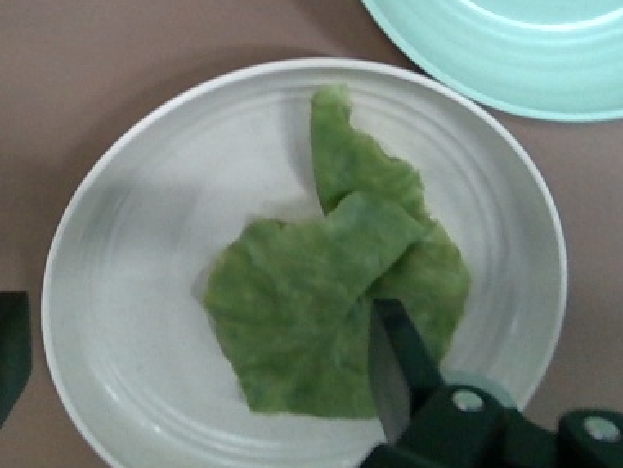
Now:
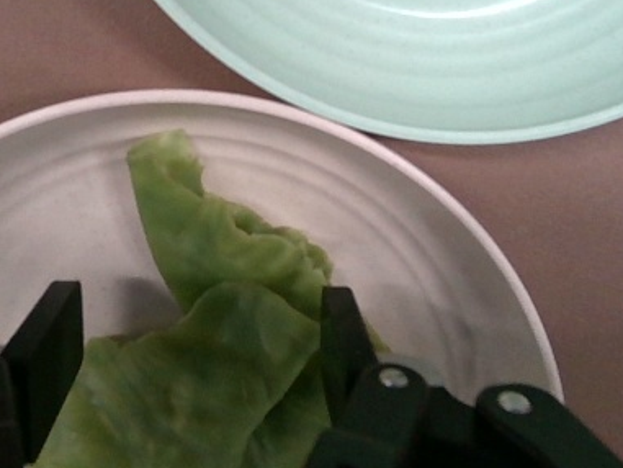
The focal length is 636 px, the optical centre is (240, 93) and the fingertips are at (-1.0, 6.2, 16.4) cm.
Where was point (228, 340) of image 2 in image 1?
[357, 229]
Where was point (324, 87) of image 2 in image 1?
[446, 64]
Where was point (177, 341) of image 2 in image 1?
[323, 227]
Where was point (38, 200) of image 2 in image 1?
[230, 121]
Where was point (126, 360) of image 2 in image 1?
[284, 237]
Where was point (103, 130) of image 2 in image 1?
[294, 79]
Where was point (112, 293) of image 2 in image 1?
[272, 191]
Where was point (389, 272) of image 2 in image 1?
[460, 196]
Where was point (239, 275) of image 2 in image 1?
[371, 188]
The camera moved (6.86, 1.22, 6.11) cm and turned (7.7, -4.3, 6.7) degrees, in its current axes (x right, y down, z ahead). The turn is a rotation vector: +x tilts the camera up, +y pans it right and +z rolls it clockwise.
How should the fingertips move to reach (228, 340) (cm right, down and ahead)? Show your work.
Same point in image 1: (357, 229)
Lens distortion: small
Corrected for the turn = (357, 229) rotated by (-7.7, 4.3, -6.7) degrees = (434, 306)
Parallax in x = 434 − 228 = 206 px
Pixels from centre = 434 − 240 = 194 px
Depth = (focal length × move right − pixels from centre × move ahead) / parallax = (636 × 6.86 − 194 × 6.11) / 206 = (4362.96 − 1185.34) / 206 = 3177.62 / 206 = 15.4 cm
Right of the camera = (x − centre x) × depth / focal length = (228 − 240) × 15.4 / 636 = -0.3 cm
Down from the camera = (y − centre y) × depth / focal length = (340 − 93) × 15.4 / 636 = 6.0 cm
Offset = (right, down, depth) − fingertips = (-0.3, 6.0, 15.4) − (-1.0, 6.2, 16.4) = (0.7, -0.2, -1.0) cm
Would closing now pinch that exact spot? yes
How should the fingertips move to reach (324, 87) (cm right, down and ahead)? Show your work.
Same point in image 1: (446, 64)
Lens distortion: small
Corrected for the turn = (446, 64) rotated by (-7.7, 4.3, -6.7) degrees = (500, 122)
Parallax in x = 500 − 324 = 176 px
Pixels from centre = 500 − 240 = 260 px
Depth = (focal length × move right − pixels from centre × move ahead) / parallax = (636 × 6.86 − 260 × 6.11) / 176 = (4362.96 − 1588.6) / 176 = 2774.36 / 176 = 15.8 cm
Right of the camera = (x − centre x) × depth / focal length = (324 − 240) × 15.8 / 636 = 2.1 cm
Down from the camera = (y − centre y) × depth / focal length = (87 − 93) × 15.8 / 636 = -0.1 cm
Offset = (right, down, depth) − fingertips = (2.1, -0.1, 15.8) − (-1.0, 6.2, 16.4) = (3.1, -6.3, -0.6) cm
Would closing now pinch that exact spot? no
